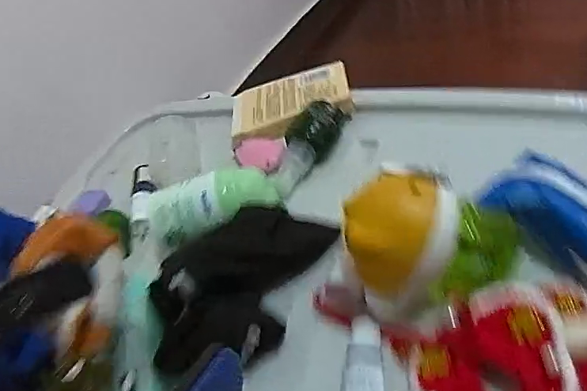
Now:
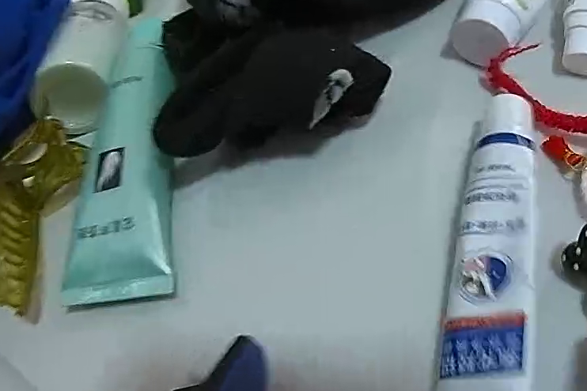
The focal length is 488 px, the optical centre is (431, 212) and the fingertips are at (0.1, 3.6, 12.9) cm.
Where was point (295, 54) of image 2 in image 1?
[230, 315]
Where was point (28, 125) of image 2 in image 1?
[68, 352]
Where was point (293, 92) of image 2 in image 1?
[230, 339]
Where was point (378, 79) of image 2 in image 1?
[279, 329]
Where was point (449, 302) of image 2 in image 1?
out of view
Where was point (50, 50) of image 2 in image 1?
[76, 306]
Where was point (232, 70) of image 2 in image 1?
[194, 326]
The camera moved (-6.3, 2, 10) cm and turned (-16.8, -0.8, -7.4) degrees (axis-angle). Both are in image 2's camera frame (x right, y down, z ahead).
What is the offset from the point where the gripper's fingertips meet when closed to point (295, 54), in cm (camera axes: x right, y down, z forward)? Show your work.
Match in image 1: (230, 315)
Lens distortion: too large to triangulate
Depth ~ 13.7 cm
Right of the camera ~ -4.1 cm
Down from the camera ~ -4.7 cm
From the fingertips = (right, down, depth) - fingertips = (-4.1, -4.7, 13.7) - (0.1, 3.6, 12.9) = (-4.2, -8.3, 0.8) cm
Between the fingers? no
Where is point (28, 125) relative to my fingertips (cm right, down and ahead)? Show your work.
Match in image 1: (68, 352)
Lens distortion: too large to triangulate
Depth ~ 14.4 cm
Right of the camera ~ -16.2 cm
Down from the camera ~ -3.5 cm
From the fingertips = (right, down, depth) - fingertips = (-16.2, -3.5, 14.4) - (0.1, 3.6, 12.9) = (-16.3, -7.1, 1.5) cm
Between the fingers? no
